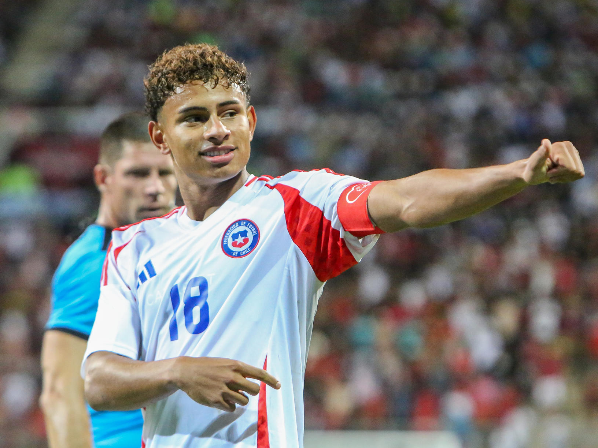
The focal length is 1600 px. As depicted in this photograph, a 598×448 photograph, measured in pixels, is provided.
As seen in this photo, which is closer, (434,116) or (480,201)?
(480,201)

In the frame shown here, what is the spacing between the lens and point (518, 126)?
26529 mm

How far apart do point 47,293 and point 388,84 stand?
9165mm

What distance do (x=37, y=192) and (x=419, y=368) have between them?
950 centimetres

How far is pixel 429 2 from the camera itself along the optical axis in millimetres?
33445

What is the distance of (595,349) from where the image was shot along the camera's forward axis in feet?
64.1

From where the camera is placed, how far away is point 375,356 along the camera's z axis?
65.3 ft

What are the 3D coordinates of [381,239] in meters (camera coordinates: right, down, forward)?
(1.24, 0.24, 24.13)

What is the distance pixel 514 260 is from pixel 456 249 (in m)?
1.51

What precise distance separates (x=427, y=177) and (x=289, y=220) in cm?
81

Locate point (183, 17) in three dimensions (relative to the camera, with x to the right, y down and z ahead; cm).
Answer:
(-247, -443, 3440)

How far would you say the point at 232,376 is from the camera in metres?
4.37

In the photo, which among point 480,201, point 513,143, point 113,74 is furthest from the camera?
point 113,74

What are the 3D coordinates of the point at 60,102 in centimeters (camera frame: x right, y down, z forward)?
(-455, -232, 3059)

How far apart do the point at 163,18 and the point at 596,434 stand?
1973cm

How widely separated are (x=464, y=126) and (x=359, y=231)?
2277 cm

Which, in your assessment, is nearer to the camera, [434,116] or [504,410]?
[504,410]

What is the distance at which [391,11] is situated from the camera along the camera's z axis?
3336 centimetres

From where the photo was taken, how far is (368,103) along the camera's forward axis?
29.1m

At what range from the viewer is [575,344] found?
19.7 meters

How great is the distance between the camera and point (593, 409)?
18219 mm

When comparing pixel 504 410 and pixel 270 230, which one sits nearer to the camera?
pixel 270 230

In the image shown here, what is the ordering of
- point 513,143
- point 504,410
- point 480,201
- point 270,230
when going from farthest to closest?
1. point 513,143
2. point 504,410
3. point 270,230
4. point 480,201
